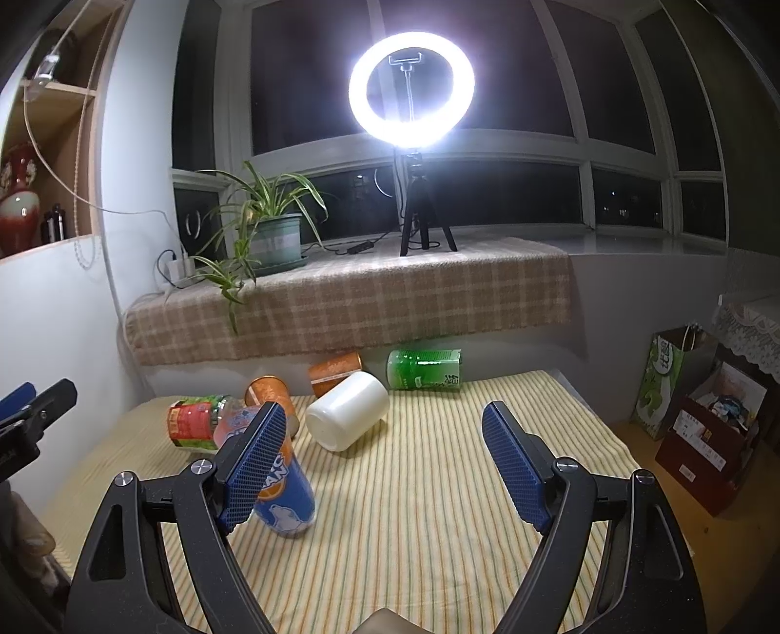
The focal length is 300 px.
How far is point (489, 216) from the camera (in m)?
1.146
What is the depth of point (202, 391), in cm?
53.0
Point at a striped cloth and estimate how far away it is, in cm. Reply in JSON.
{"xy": [418, 531], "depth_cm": 22.6}
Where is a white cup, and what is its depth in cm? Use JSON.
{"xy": [345, 412], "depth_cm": 33.1}
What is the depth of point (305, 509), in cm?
23.0
